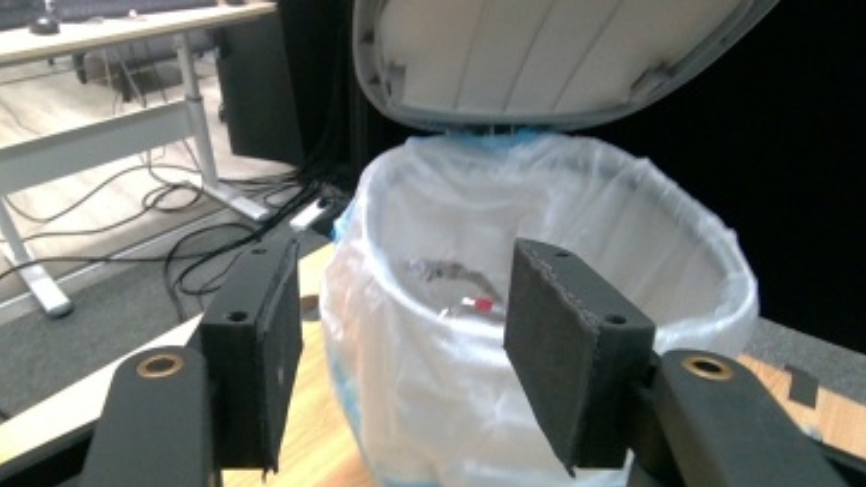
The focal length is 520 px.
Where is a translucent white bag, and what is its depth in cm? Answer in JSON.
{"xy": [459, 193], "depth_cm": 35.2}
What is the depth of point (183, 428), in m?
0.062
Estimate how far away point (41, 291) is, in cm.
160.0
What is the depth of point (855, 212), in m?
0.951
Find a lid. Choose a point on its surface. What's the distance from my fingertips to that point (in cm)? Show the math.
Where the fingertips would meet: pixel (394, 265), depth ≈ 10.8 cm
Lid: pixel (468, 65), depth ≈ 29.9 cm
Forward = object depth − fingertip depth = 29.9 − 10.8 = 19.1 cm
Right of the fingertips ≈ 5.1 cm
Down from the fingertips ≈ -12.3 cm
Total distance = √(forward² + right² + down²) = √(19.1² + 5.1² + (-12.3)²) = 23.3 cm
